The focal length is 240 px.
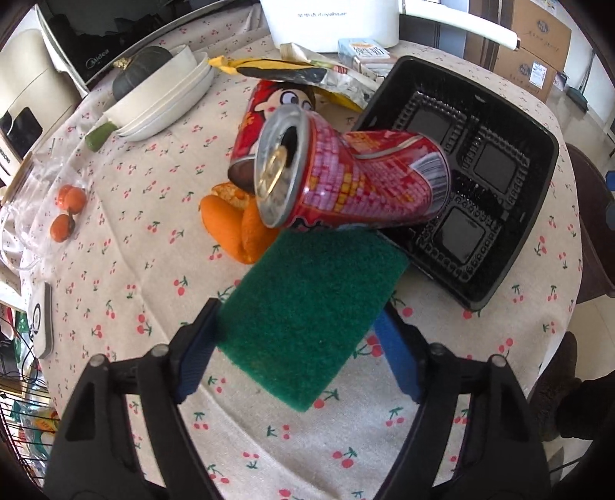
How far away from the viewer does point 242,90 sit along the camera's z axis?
0.804 feet

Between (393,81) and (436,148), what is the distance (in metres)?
0.06

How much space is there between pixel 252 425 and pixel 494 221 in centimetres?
17.8

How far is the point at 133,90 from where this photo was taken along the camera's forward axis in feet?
0.59

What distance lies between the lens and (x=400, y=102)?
124 millimetres

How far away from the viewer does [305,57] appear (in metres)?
0.14

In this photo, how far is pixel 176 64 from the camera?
7.67 inches

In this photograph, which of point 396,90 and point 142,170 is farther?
point 142,170

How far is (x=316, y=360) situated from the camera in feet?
0.28

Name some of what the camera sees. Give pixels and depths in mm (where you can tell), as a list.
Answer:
- black plastic tray (511,215)
- green scouring sponge (311,312): 93 mm
- red cartoon-face can (268,112)
- crushed red can (346,177): 68 mm

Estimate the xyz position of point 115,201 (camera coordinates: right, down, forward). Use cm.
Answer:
(-20.4, -4.5, 20.5)

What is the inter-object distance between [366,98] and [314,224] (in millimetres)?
126

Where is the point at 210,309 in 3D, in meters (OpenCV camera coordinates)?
(-0.038, 0.030, 0.096)

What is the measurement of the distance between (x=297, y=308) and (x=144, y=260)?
13.9 cm

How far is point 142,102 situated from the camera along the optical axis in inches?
7.73

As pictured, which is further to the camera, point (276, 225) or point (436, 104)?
point (436, 104)

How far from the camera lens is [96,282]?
16.2 cm

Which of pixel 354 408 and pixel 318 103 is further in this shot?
pixel 318 103
